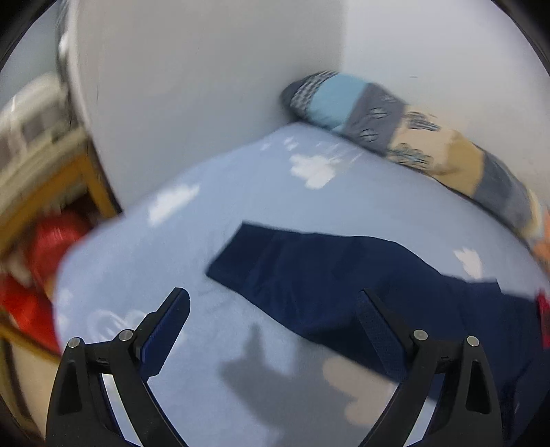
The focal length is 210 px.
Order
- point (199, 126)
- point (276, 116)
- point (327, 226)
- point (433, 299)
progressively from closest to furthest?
point (433, 299)
point (327, 226)
point (199, 126)
point (276, 116)

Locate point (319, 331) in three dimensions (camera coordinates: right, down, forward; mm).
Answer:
(48, 105, 201)

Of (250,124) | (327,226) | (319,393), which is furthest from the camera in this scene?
(250,124)

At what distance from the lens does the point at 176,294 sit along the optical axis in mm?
94

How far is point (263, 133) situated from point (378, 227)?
455mm

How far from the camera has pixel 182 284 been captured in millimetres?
244

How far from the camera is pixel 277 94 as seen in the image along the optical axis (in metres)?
0.565

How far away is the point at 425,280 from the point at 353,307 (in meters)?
0.111

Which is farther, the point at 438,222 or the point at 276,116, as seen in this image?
the point at 276,116

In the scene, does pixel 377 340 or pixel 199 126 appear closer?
pixel 377 340

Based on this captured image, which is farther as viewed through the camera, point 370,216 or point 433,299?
point 370,216

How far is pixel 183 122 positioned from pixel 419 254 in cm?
52.2

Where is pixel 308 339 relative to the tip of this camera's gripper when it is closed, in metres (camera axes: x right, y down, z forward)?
(0.038, 0.081, 0.073)

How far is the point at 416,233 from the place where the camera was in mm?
315

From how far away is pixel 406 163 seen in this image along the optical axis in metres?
0.467

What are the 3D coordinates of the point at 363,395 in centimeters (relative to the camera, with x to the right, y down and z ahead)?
(9.3, 17.2, 15.7)

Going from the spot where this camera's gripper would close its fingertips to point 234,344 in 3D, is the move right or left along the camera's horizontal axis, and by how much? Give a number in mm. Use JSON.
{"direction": "left", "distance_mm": 41}

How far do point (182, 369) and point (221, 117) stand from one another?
51.6 cm

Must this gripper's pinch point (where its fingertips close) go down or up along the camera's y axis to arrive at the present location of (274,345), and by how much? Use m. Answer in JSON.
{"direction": "down", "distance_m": 0.087}

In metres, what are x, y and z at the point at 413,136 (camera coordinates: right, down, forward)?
(0.363, -0.246, 0.425)

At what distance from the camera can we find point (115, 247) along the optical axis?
0.269 metres

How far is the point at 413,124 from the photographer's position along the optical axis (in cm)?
42.1

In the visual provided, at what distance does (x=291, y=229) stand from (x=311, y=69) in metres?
0.695

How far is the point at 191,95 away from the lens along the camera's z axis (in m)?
0.366

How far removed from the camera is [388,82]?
706mm

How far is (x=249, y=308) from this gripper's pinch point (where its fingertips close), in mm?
117

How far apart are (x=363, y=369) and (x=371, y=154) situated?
1.705ft
